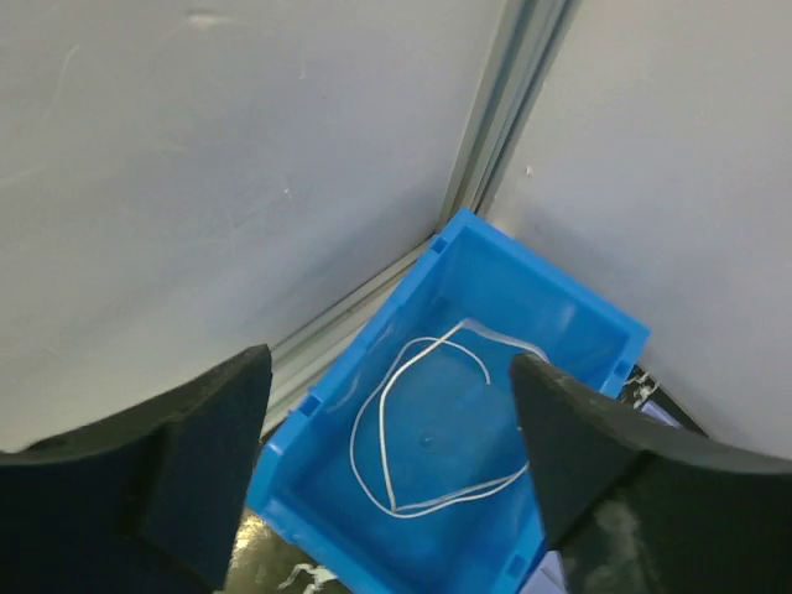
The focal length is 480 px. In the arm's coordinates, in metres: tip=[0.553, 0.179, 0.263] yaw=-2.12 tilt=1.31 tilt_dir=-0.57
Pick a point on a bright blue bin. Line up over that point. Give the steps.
Bright blue bin: at (454, 439)
Going straight down, the gripper lands at: (361, 463)
Error right in the image ≈ 0.073 m
Error up in the image ≈ 0.019 m
Image right, in the arm's axes = (cos(yaw), sin(yaw)) = (cos(-2.12), sin(-2.12)) = (-0.522, -0.853)
Image up, in the arm's axes = (-sin(yaw), cos(yaw)) = (0.853, -0.522)
Move = error right * image right + error up * image up = 0.073 * (-0.522, -0.853) + 0.019 * (0.853, -0.522) = (-0.022, -0.072) m
Target = tip + move = (0.553, 0.179) + (-0.022, -0.072) = (0.531, 0.107) m
Distance to move = sqrt((-0.022)^2 + (-0.072)^2) = 0.075 m
Lined up already (within 0.02 m)? 0.075 >= 0.02, so no
